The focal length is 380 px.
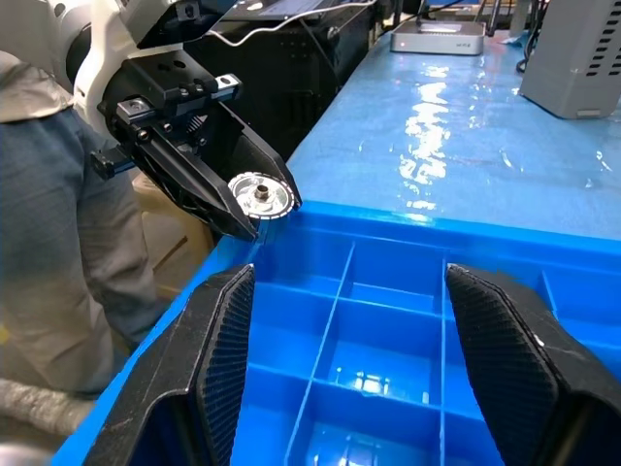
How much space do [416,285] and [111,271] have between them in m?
0.799

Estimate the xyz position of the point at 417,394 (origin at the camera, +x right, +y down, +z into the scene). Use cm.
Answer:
(5.6, 8.1, 19.1)

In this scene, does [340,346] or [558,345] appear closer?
[558,345]

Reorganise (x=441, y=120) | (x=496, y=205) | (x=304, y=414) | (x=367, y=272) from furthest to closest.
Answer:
(x=441, y=120) > (x=496, y=205) > (x=367, y=272) > (x=304, y=414)

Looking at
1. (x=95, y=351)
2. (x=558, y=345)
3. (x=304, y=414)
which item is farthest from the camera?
(x=95, y=351)

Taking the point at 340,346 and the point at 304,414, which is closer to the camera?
the point at 304,414

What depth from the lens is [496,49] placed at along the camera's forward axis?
83.5cm

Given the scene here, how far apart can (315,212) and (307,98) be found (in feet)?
1.605

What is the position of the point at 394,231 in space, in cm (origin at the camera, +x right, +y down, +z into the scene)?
(5.2, -0.1, 22.5)

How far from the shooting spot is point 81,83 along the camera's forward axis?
0.185 meters

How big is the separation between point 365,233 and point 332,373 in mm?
82

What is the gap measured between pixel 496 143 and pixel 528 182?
96 millimetres

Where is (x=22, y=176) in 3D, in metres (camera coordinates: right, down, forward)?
(-0.395, -0.080, 0.531)

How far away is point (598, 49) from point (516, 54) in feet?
1.204

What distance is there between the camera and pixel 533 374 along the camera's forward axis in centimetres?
6.6

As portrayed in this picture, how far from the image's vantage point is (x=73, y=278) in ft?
2.205

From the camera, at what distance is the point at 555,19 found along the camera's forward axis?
19.80 inches

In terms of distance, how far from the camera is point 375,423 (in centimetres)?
16.8

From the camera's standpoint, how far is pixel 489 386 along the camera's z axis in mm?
80

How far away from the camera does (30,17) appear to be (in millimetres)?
212

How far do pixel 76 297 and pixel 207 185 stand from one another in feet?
2.125

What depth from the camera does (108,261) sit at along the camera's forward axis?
0.844 m
